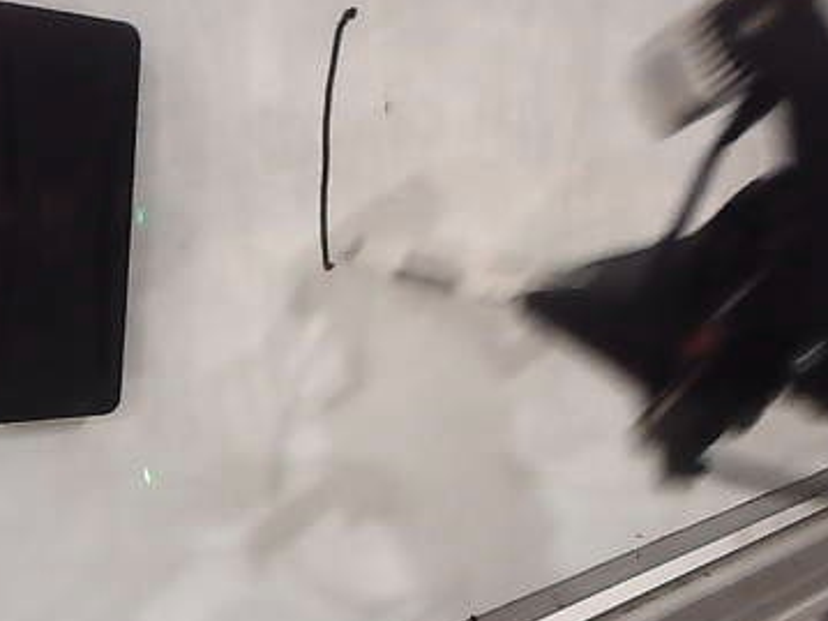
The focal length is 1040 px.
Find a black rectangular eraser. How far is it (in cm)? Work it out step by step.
Position in the image: (42, 79)
Edge pixels: (39, 419), (45, 11)
Size in the image = sqrt((45 - 39)^2 + (419 - 11)^2) = 408 px
Physical size ≈ 12.4 cm
Distance = focal length * physical size / size in the image = 1040 * 12.4 / 408 = 31.6 cm
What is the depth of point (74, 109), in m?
0.316
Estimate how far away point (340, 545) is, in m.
0.471
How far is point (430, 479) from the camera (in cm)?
49.5
